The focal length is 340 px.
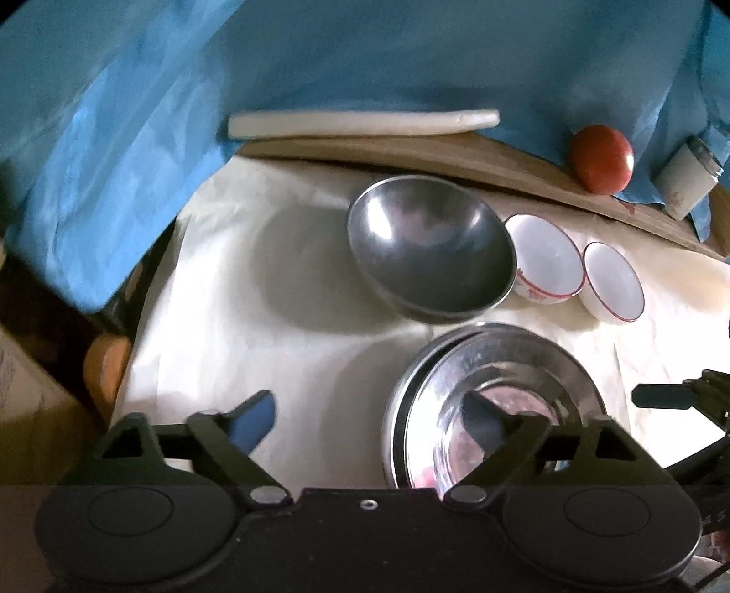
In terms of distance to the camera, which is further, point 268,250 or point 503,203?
point 503,203

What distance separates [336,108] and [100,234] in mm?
195

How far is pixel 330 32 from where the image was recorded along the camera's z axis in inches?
7.14

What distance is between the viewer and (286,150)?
0.779 ft

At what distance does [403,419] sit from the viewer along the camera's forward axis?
0.632 feet

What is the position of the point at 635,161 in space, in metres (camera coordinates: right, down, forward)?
(0.322, -0.182, 0.285)

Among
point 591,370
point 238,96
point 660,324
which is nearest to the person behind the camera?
point 238,96

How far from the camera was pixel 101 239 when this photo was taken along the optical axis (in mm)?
145

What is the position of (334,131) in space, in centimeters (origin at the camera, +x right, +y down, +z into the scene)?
(-2.4, -13.7, 23.1)

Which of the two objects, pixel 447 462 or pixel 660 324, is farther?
pixel 660 324

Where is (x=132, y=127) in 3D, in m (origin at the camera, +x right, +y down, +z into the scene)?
(-0.101, -0.081, 0.106)

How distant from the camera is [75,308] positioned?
0.140m

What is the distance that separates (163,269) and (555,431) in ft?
0.831

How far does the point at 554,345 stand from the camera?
22.3 cm

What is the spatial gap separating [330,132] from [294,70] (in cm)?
5.7

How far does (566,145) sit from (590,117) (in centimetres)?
4.2

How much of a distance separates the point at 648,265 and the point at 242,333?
0.464 m

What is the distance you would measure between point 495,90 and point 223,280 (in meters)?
0.286

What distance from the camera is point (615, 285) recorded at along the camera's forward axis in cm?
28.8

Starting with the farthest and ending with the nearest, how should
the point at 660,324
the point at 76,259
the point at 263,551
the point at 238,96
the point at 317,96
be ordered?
the point at 660,324 > the point at 317,96 > the point at 238,96 > the point at 76,259 > the point at 263,551

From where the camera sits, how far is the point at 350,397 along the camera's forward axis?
0.217 meters

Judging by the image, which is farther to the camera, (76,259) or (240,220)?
(240,220)

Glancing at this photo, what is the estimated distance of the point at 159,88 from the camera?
0.100 meters
